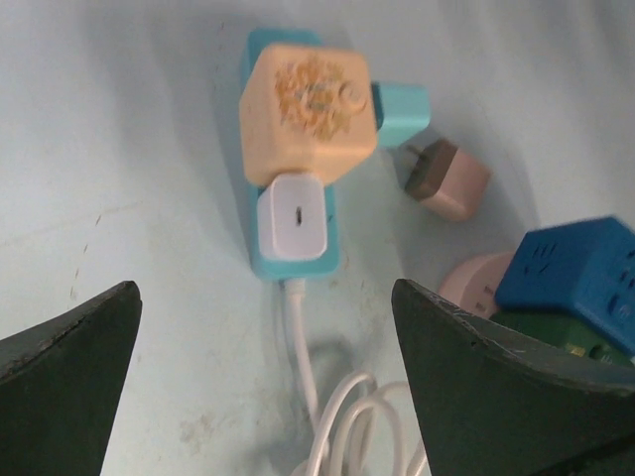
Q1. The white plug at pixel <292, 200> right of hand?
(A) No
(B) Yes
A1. B

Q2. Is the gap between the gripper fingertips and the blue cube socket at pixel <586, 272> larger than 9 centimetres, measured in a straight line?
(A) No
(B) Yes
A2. B

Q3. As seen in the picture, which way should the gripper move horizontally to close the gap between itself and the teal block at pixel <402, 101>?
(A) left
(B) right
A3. B

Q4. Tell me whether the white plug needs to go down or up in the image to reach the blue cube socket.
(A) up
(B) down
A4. B

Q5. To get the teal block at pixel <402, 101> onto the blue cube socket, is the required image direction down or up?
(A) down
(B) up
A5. A

